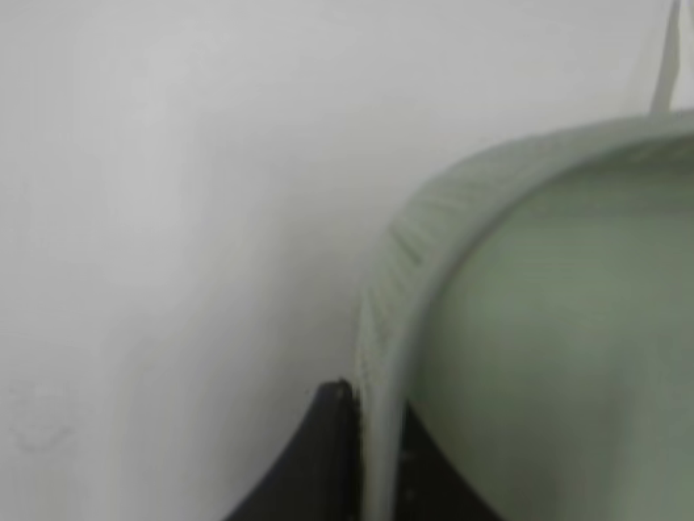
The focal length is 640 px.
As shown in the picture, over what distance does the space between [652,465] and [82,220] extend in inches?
7.24

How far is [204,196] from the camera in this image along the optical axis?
0.202 metres

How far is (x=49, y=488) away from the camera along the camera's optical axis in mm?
208

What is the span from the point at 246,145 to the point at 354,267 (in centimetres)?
5.2

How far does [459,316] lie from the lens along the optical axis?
171mm

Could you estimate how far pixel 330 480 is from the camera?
0.279 ft

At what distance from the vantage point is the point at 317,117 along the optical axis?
8.03 inches

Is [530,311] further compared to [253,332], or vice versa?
[253,332]

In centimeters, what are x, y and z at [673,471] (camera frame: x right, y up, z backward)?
(9.6, -6.2, -19.2)

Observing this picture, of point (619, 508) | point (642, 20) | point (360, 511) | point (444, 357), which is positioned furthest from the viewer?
point (642, 20)

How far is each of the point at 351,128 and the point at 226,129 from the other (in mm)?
39

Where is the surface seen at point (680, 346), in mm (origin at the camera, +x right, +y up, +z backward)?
(94, -24, -185)

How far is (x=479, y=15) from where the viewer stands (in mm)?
208

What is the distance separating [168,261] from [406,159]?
0.083 m

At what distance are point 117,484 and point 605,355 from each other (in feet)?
0.513

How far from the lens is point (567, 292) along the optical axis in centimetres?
17.5

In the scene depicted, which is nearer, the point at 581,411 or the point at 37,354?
the point at 581,411

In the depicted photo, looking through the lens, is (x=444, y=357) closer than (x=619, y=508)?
Yes

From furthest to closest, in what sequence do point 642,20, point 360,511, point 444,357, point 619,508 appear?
point 642,20
point 619,508
point 444,357
point 360,511

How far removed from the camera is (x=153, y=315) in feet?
0.672

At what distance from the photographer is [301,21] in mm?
199

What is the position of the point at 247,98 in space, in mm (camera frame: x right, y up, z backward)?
(-31, 50, -200)

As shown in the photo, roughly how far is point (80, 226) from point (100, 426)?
0.211 ft
